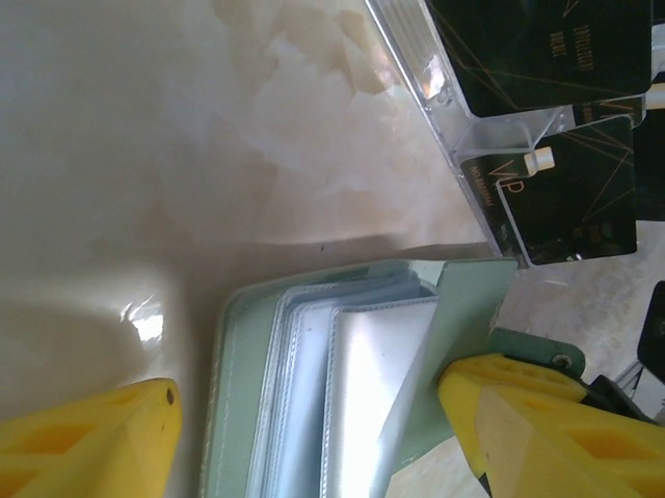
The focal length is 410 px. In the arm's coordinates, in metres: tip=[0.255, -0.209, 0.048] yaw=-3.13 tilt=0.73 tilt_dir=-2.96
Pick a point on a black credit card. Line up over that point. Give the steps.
Black credit card: at (523, 54)
Going straight down, the gripper lands at: (276, 361)
Error right in the image ≈ 0.082 m
Error up in the image ≈ 0.079 m
Image right, in the arm's axes = (cos(yaw), sin(yaw)) = (cos(-3.13), sin(-3.13)) = (-1.000, -0.012)
Image up, in the arm's axes = (-sin(yaw), cos(yaw)) = (0.012, -1.000)
Move = error right * image right + error up * image up = 0.082 * (-1.000, -0.012) + 0.079 * (0.012, -1.000) = (-0.081, -0.080) m
New position = tip + move = (0.255, -0.209) + (-0.081, -0.080) = (0.174, -0.289) m
Distance to move = sqrt((-0.081)^2 + (-0.080)^2) = 0.114 m
Lined up before moving (within 0.02 m)? 0.114 >= 0.02, so no
